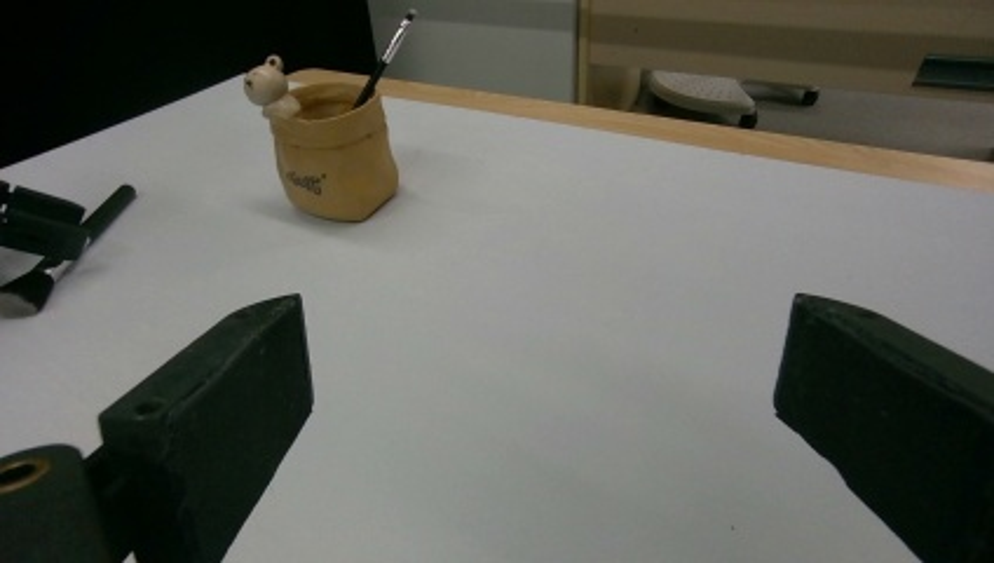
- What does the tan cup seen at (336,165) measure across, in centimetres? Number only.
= 7.8
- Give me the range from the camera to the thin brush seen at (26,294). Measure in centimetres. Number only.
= 30.8
